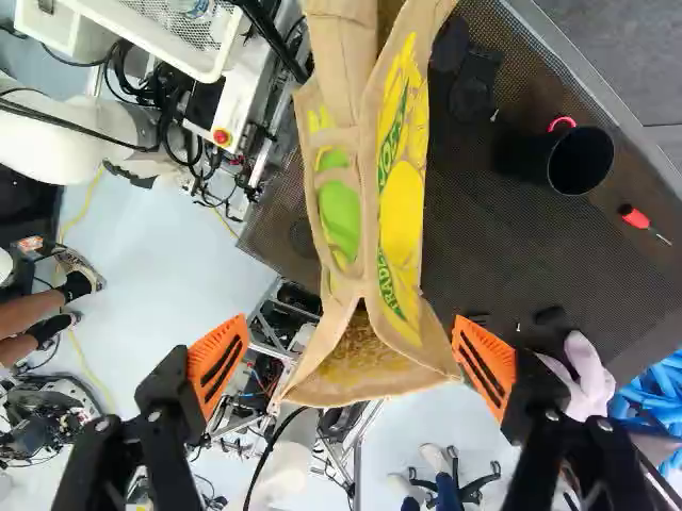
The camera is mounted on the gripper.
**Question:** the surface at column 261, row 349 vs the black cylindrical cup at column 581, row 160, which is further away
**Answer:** the surface at column 261, row 349

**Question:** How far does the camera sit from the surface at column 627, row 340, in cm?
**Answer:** 63.7 cm

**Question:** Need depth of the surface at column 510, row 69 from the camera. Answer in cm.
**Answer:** 42.6 cm

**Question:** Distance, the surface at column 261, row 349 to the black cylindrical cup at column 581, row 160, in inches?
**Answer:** 32.4 in

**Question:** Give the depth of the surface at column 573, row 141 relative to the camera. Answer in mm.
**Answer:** 363 mm

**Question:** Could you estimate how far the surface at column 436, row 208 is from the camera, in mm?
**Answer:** 525 mm

